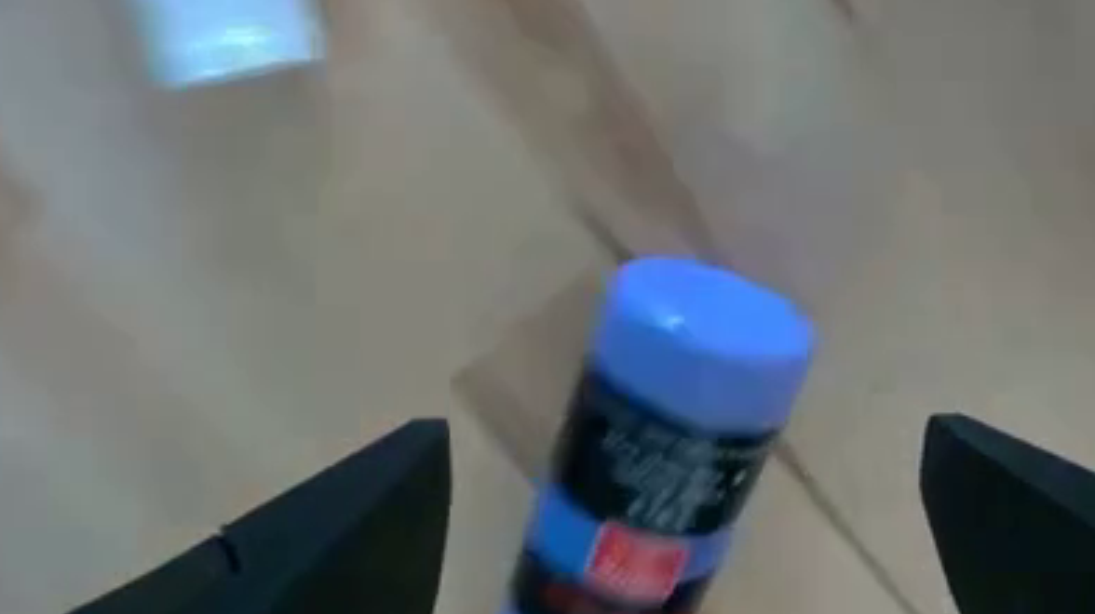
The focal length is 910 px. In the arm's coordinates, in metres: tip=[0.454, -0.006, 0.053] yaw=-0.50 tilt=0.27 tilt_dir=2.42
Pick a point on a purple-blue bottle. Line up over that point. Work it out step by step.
Purple-blue bottle: at (657, 498)
Going straight down, the gripper lands at: (741, 386)
Gap right in the image: about -0.012 m
Gap up in the image: about -0.019 m
Image right, in the arm's axes = (cos(yaw), sin(yaw)) = (cos(-0.50), sin(-0.50)) = (0.878, -0.479)
Image up, in the arm's axes = (-sin(yaw), cos(yaw)) = (0.479, 0.878)
Move = gap right * image right + gap up * image up = -0.012 * (0.878, -0.479) + (-0.019) * (0.479, 0.878) = (-0.020, -0.011) m
Target = tip + move = (0.454, -0.006) + (-0.020, -0.011) = (0.434, -0.017) m
Length of the move = sqrt((-0.020)^2 + (-0.011)^2) = 0.023 m
Lined up before the move (within 0.02 m)? 0.023 >= 0.02, so no
